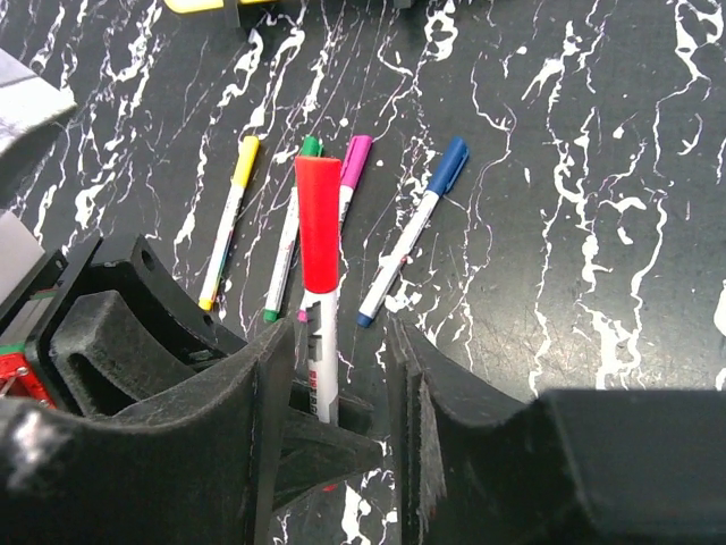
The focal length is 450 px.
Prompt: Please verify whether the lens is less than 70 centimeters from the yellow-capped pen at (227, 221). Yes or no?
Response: yes

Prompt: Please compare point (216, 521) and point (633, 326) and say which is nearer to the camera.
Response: point (216, 521)

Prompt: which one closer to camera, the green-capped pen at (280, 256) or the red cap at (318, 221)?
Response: the red cap

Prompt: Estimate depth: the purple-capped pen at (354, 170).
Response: 31.7 centimeters

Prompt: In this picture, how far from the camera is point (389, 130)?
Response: 32.8 centimeters

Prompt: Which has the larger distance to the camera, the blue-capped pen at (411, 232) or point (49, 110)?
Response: the blue-capped pen at (411, 232)

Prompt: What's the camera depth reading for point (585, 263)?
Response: 26.4 centimeters

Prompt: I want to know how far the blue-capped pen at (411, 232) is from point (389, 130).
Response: 8.6 centimeters

